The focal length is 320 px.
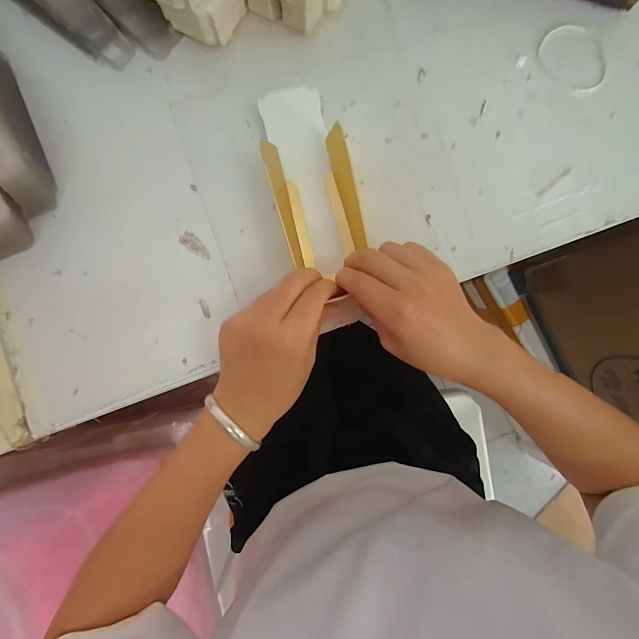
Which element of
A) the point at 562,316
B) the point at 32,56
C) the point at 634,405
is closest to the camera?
the point at 32,56

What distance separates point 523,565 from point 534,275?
22.03 inches

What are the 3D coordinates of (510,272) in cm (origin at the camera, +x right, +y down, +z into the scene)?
(40.7, -10.1, 69.2)

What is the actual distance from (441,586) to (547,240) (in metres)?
0.272

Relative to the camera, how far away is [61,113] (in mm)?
278

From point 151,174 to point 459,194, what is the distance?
266 millimetres

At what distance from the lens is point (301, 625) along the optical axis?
20.0cm

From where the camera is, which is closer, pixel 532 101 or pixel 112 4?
pixel 112 4

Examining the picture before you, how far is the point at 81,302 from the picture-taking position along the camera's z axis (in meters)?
0.272

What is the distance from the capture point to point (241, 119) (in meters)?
0.280

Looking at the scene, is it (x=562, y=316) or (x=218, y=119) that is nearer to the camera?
(x=218, y=119)

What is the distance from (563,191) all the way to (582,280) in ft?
1.091

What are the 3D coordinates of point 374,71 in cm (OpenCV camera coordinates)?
(4.9, -22.0, 28.6)

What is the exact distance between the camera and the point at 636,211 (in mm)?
281

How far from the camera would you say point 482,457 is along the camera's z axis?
0.580 meters

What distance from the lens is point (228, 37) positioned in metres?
0.275

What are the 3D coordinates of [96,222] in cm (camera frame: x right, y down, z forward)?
(-18.9, -8.3, 27.4)

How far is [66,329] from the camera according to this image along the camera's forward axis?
0.270 metres

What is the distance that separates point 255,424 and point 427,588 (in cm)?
15.0

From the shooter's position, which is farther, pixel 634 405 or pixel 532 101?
pixel 634 405

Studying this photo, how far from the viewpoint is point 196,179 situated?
0.911ft

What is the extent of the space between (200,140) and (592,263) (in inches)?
22.63

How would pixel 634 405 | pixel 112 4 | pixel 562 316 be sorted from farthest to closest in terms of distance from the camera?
pixel 562 316
pixel 634 405
pixel 112 4
